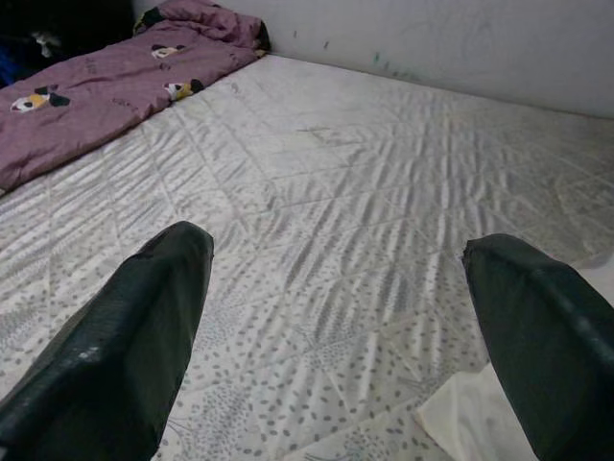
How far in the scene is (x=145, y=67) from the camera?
3.805 feet

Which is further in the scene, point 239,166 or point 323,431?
point 239,166

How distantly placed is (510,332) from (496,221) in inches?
29.71

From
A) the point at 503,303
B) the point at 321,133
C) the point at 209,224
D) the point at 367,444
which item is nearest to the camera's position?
the point at 503,303

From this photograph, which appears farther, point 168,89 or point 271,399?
point 168,89

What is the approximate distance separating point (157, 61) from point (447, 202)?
0.967 metres

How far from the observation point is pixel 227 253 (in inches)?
24.57

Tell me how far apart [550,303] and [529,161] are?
104.9 cm

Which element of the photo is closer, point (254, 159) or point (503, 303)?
point (503, 303)

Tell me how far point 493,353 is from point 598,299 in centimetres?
3.0

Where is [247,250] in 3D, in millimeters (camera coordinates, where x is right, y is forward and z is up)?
(-98, 634, -39)

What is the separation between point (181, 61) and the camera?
1.213 meters

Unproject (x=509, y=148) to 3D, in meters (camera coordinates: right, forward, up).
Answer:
(0.526, 1.018, 0.202)

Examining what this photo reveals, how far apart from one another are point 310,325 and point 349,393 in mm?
105

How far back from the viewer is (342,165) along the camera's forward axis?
86.7 cm

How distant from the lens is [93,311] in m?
0.061

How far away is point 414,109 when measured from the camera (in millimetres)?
1153

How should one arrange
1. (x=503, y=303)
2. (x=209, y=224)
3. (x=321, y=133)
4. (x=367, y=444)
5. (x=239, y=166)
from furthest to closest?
(x=321, y=133), (x=239, y=166), (x=209, y=224), (x=367, y=444), (x=503, y=303)

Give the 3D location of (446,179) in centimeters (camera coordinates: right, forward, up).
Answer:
(30.7, 86.6, 10.4)

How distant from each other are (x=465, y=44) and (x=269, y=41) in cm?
67.8

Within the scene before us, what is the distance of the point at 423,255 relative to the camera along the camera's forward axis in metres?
0.661

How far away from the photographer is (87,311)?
0.202ft

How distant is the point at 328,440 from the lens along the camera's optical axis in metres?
0.419
